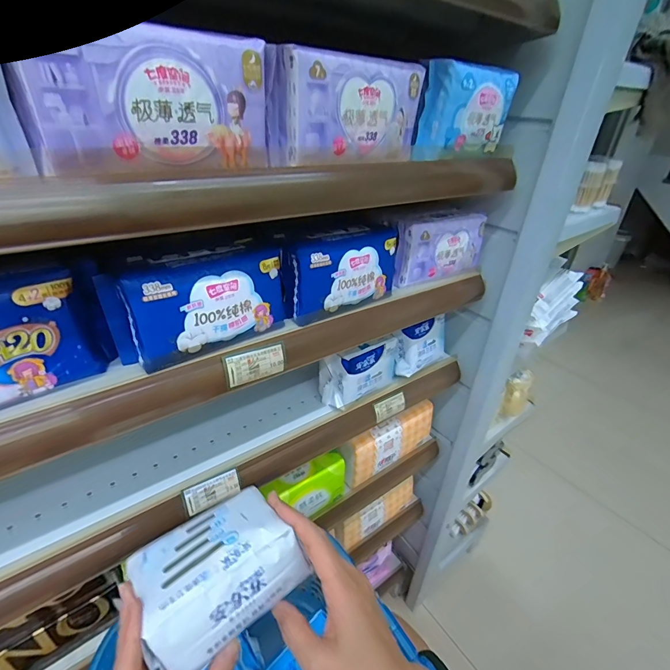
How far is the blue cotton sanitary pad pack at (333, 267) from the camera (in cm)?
42.9
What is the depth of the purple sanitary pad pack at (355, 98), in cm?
34.2
